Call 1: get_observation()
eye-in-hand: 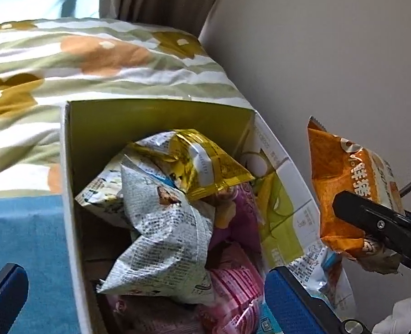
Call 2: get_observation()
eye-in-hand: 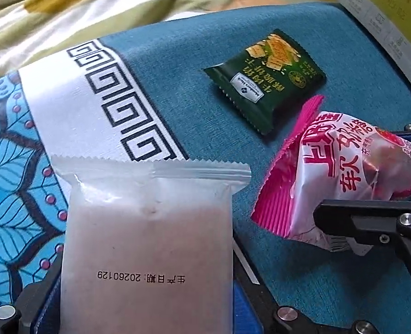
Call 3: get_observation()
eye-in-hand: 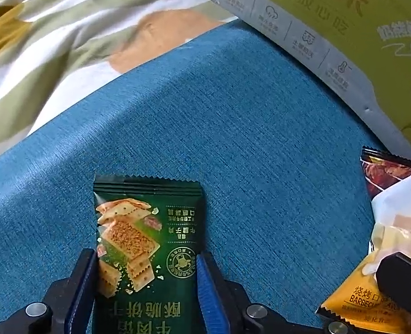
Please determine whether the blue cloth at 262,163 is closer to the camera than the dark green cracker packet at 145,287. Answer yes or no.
No.
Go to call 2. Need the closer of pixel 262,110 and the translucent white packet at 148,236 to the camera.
translucent white packet at 148,236
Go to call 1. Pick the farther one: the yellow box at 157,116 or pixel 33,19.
pixel 33,19
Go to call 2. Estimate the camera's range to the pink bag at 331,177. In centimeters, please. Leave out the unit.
11.0
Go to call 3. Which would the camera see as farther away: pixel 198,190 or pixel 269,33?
pixel 269,33
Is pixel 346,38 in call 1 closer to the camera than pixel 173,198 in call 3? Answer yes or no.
No.
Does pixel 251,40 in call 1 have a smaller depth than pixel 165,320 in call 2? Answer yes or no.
No.
